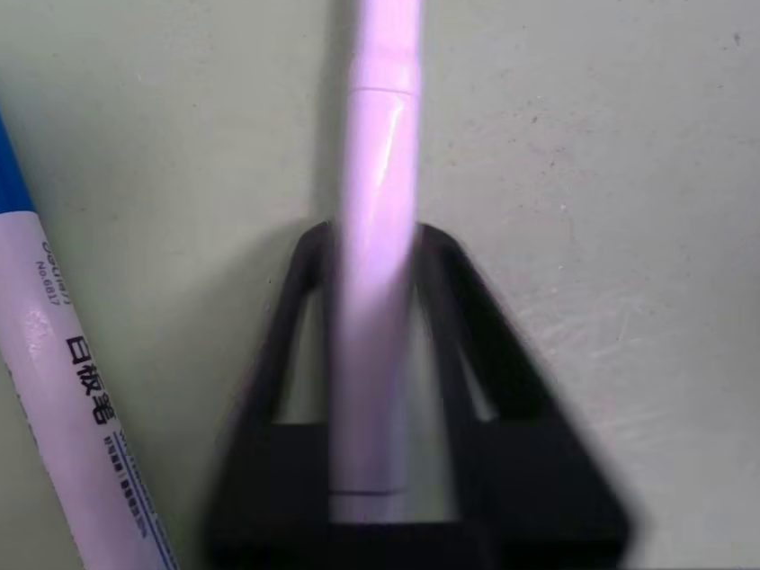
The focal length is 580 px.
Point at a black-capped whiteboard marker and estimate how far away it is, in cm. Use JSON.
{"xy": [379, 208], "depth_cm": 11.6}
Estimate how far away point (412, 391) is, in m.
0.121
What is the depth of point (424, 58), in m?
0.137
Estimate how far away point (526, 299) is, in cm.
13.5
